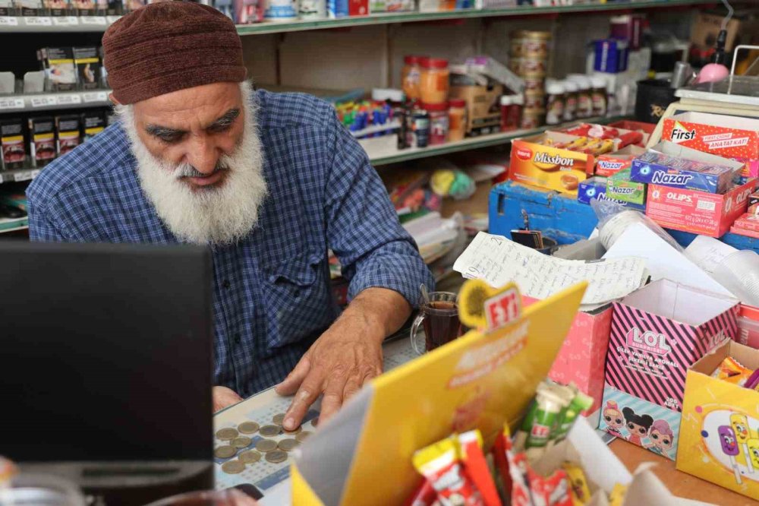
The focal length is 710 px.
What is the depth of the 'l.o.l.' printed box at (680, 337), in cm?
114.2
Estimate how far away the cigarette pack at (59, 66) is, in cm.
214.8
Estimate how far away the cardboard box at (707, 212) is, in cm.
155.9
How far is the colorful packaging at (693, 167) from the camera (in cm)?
160.7
